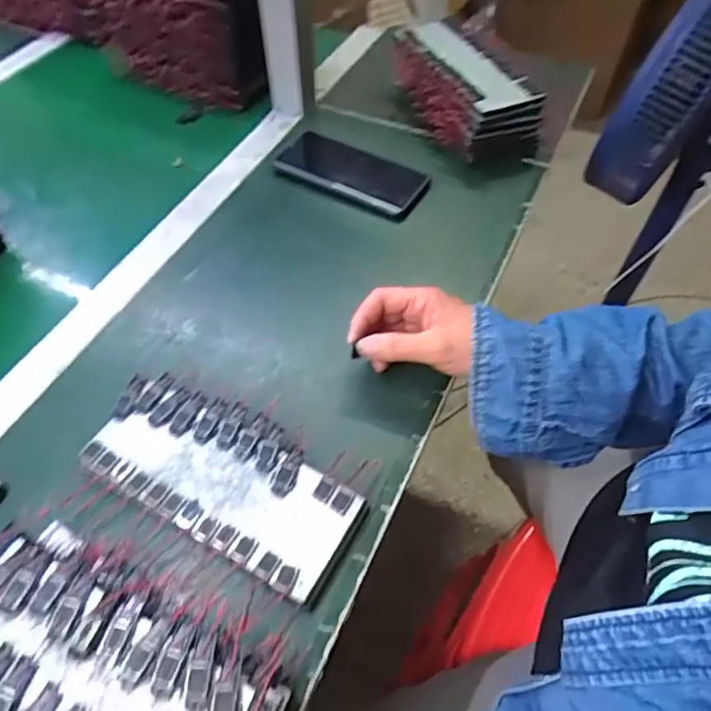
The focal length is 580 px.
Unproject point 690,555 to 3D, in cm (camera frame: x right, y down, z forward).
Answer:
(15.8, 9.4, 27.1)

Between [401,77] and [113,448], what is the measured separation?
554 mm

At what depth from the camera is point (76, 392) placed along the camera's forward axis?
61.3cm

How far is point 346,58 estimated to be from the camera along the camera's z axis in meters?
0.79

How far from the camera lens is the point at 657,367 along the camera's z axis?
436mm

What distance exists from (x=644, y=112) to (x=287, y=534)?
57.4 centimetres

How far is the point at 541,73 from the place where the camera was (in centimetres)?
64.0

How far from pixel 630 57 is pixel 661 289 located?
873mm

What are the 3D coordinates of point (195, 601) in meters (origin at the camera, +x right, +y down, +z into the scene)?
(-0.104, 0.161, 0.377)

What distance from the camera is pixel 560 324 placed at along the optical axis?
44.8 centimetres

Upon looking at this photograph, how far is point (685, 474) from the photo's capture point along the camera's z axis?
29.7 cm

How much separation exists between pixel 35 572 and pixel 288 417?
190 mm

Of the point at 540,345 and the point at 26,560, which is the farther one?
the point at 540,345

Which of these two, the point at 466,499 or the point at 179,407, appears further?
the point at 466,499

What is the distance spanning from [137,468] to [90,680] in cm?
14.4

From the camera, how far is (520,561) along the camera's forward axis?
651mm

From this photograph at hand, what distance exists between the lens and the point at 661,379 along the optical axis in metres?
0.43

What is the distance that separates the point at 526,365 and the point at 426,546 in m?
0.74

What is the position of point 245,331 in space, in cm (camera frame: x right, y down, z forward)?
(-12.6, -2.7, 66.2)

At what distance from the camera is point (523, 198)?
2.054 ft

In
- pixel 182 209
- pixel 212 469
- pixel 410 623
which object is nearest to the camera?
pixel 212 469

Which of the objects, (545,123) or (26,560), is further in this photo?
(545,123)

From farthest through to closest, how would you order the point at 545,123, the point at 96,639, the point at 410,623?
the point at 410,623
the point at 545,123
the point at 96,639
